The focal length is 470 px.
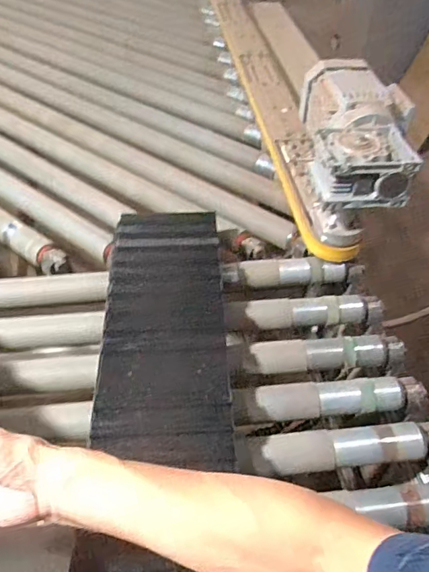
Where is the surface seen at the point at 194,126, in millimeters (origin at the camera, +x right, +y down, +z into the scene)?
(-53, -428, 1255)

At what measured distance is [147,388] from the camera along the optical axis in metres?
0.619

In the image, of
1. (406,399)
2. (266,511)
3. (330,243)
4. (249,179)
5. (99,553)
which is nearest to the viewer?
(266,511)

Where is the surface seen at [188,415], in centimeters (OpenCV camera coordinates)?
(-3.2, 16.3, 59.1)

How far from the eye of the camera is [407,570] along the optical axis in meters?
0.288

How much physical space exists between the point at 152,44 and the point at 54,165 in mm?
858

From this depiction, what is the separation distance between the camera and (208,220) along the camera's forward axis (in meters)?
0.866

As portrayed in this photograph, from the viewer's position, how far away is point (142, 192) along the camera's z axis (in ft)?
3.464

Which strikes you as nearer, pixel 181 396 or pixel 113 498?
pixel 113 498

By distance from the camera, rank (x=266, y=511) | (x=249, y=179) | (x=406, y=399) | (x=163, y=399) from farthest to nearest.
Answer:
1. (x=249, y=179)
2. (x=406, y=399)
3. (x=163, y=399)
4. (x=266, y=511)

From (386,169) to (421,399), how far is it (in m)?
0.354

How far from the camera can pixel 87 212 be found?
1008mm

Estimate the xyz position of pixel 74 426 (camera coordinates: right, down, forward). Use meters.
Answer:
(-0.188, 0.189, 0.636)

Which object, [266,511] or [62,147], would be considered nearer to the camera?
[266,511]

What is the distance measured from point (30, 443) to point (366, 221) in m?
2.290

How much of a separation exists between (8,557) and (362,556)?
1.317 m

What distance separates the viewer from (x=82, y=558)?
1.559ft

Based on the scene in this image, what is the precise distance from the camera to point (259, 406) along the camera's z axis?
685 millimetres

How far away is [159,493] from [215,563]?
0.227 ft

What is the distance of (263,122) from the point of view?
3.799ft

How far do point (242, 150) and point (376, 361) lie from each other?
0.665 meters

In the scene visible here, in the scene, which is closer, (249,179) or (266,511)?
(266,511)

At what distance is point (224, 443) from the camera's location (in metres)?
0.565
